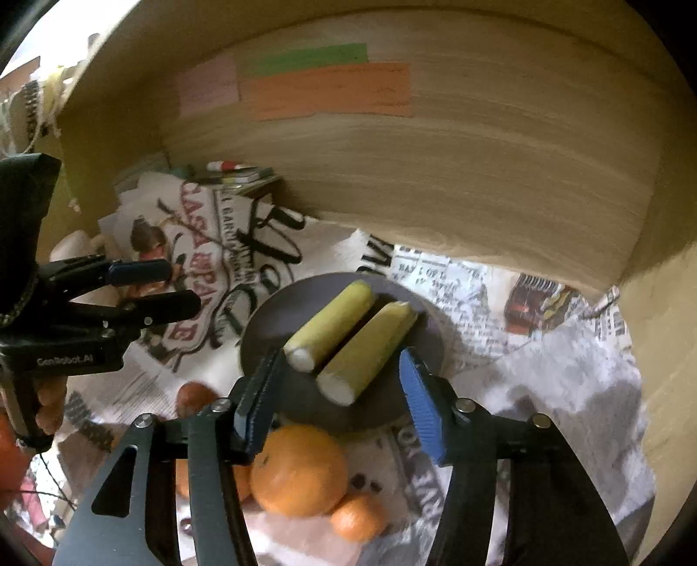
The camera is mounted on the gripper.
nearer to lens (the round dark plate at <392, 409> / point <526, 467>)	Point <526, 467>
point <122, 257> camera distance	33.4 cm
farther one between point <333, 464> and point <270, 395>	Point <333, 464>
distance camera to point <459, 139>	23.2 cm
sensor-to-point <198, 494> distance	4.0 cm
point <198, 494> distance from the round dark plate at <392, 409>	17.7 cm
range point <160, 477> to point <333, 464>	11.1 cm
